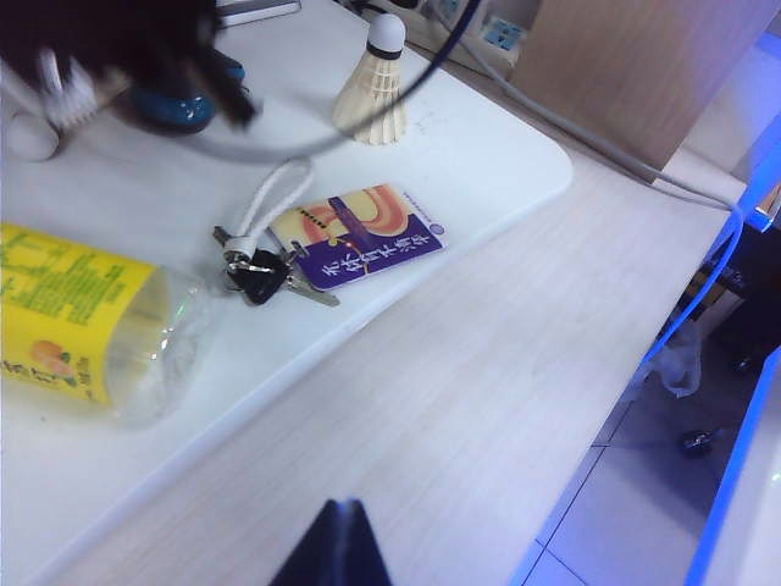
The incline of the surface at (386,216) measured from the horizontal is 1 degree.
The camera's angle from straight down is 42 degrees.
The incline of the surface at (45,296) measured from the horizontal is 10 degrees.
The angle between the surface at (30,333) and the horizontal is 58 degrees.
